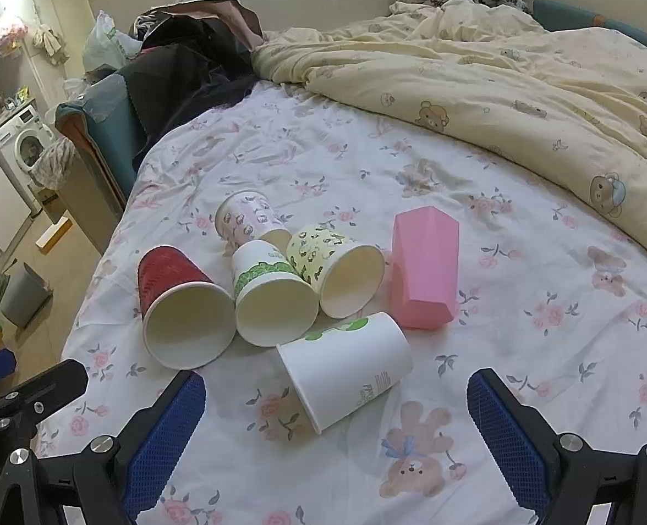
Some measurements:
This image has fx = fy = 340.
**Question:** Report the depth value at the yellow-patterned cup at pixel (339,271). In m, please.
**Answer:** 0.272 m from the camera.

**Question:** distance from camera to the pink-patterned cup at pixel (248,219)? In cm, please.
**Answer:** I'd estimate 33.7 cm.

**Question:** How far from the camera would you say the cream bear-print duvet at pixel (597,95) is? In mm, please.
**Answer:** Estimated at 401 mm.

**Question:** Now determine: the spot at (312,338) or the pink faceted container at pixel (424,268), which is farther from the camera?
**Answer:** The more distant is the pink faceted container at pixel (424,268).

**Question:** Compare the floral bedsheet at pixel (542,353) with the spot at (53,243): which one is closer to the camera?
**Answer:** Looks like the floral bedsheet at pixel (542,353).

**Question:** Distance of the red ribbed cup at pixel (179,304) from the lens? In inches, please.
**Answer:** About 10.2 in.

